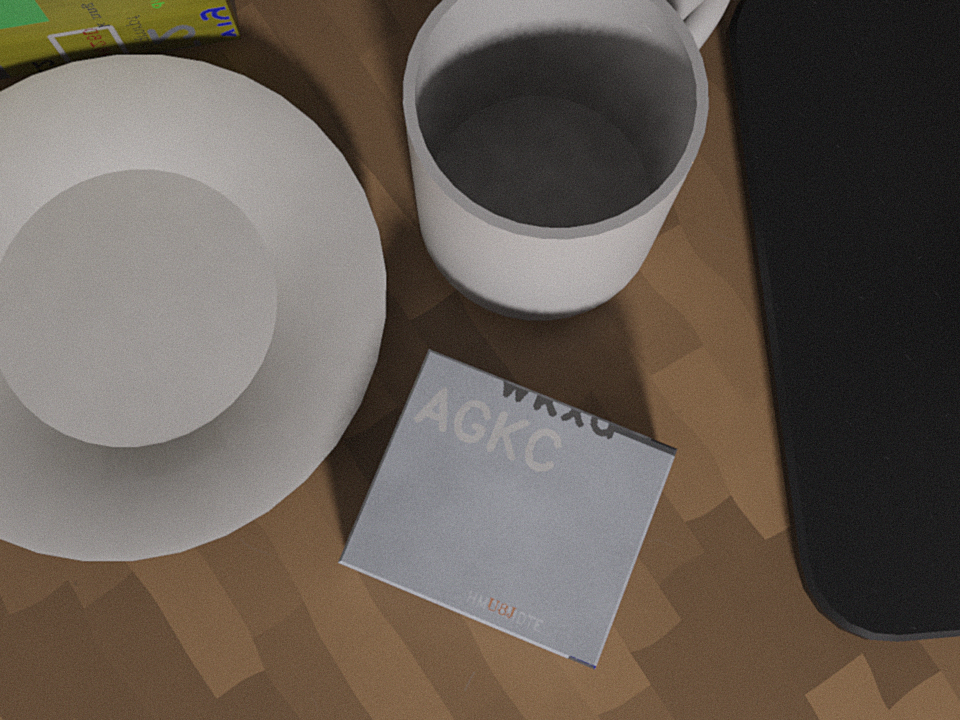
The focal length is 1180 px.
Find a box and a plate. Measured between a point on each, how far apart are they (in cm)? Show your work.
Box: at (509, 508), depth ≈ 33.5 cm
Plate: at (172, 305), depth ≈ 37.3 cm
Offset in the image plane ≈ 12.2 cm
Depth offset = 37.3 − 33.5 = 3.8 cm
Total distance = √(offset in the image plane² + depth offset²) = √(12.2² + 3.8²) = 12.8 cm
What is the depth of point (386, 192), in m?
0.39
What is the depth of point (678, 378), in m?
0.37
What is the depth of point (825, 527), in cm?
35.4
